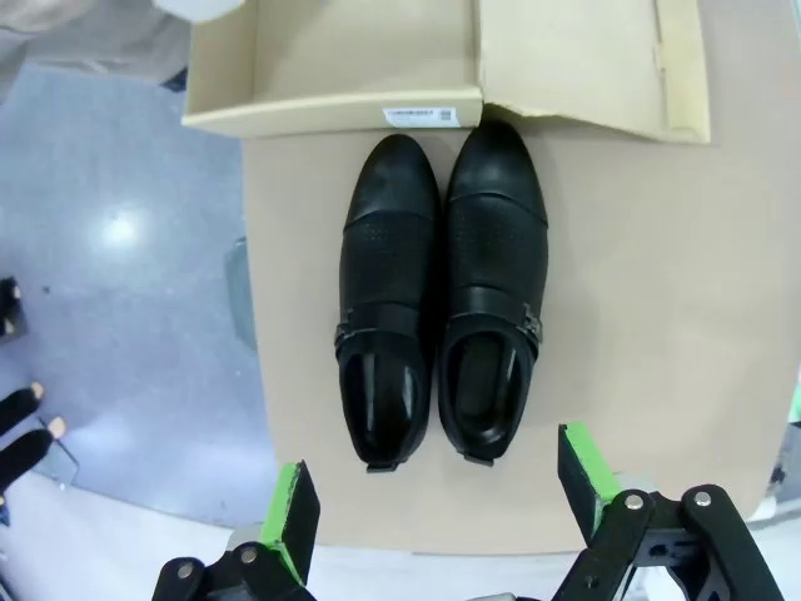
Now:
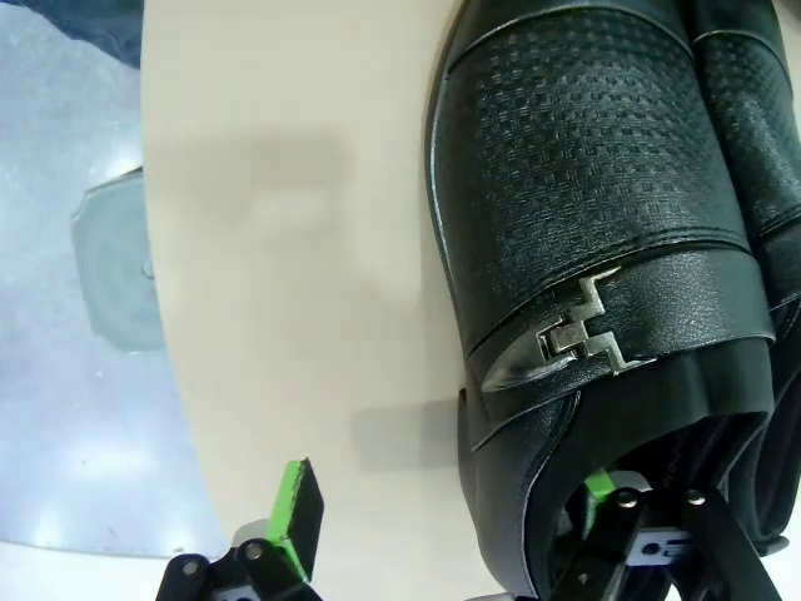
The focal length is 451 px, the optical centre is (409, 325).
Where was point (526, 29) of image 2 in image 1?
[354, 223]
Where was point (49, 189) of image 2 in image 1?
[208, 229]
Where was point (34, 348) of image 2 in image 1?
[185, 347]
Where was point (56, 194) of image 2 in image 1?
[214, 233]
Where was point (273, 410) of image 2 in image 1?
[290, 357]
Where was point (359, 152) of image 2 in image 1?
[319, 263]
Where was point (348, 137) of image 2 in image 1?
[315, 258]
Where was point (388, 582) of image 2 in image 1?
[340, 461]
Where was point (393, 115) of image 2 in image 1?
[330, 250]
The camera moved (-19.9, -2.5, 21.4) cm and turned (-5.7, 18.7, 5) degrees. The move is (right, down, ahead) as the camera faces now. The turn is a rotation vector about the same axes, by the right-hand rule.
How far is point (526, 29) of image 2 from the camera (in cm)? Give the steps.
Match in image 1: (354, 223)
Lens distortion: too large to triangulate
Depth ≈ 10.5 cm
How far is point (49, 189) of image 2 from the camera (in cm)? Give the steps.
Match in image 1: (208, 229)
Lens distortion: too large to triangulate
Depth ≈ 81.3 cm
